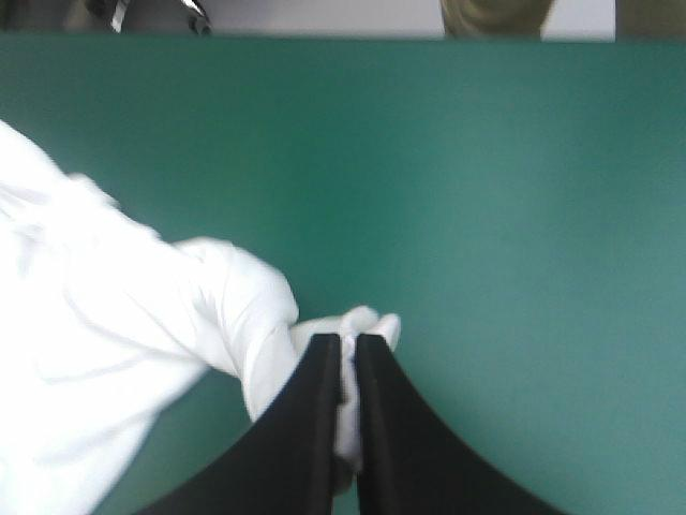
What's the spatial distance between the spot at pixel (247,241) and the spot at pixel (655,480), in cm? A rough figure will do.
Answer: Approx. 27 centimetres
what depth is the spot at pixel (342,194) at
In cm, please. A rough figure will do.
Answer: Approx. 36 centimetres
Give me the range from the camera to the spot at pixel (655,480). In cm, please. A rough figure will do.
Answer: Approx. 26 centimetres
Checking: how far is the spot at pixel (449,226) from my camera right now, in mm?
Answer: Approx. 327 millimetres
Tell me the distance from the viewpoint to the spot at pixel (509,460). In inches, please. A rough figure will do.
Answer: Approx. 11 inches
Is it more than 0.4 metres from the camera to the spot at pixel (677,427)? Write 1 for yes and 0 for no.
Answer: 0
